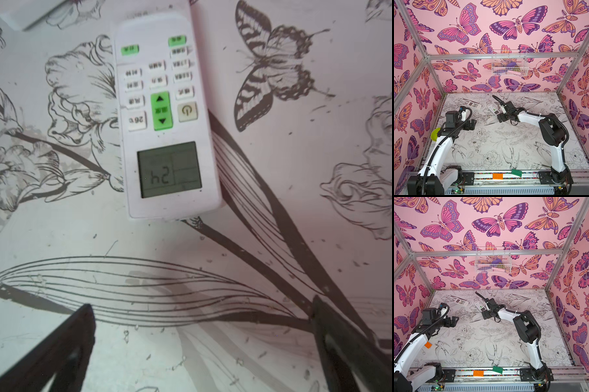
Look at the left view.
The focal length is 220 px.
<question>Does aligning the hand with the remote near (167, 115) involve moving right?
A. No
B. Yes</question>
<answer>A</answer>
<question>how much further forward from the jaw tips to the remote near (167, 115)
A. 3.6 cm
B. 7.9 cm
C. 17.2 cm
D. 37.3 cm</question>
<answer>B</answer>
